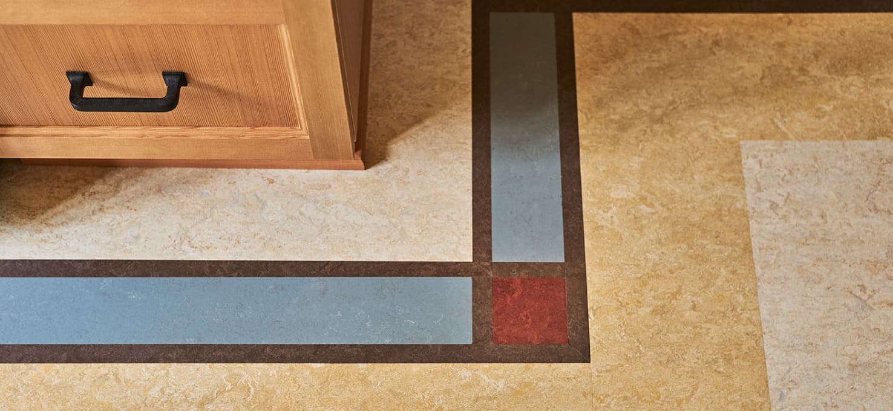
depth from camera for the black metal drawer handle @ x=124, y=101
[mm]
1205 mm
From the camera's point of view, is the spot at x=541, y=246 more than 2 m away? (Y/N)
N
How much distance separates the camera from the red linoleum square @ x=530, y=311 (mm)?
1346 mm
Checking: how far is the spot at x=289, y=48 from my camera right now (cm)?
118.1 cm
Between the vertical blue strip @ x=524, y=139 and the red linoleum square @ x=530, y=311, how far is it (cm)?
23.1 cm
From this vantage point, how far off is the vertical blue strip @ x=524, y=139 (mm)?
1437 mm
